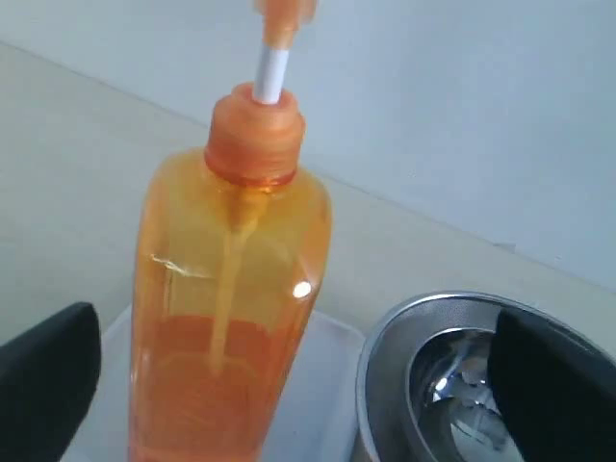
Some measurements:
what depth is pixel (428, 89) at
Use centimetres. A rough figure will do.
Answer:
~52 centimetres
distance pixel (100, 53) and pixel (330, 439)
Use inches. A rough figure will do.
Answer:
~22 inches
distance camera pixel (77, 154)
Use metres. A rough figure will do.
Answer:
~0.54 metres
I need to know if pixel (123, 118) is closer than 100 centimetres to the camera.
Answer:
Yes
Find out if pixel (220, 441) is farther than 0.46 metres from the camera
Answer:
No
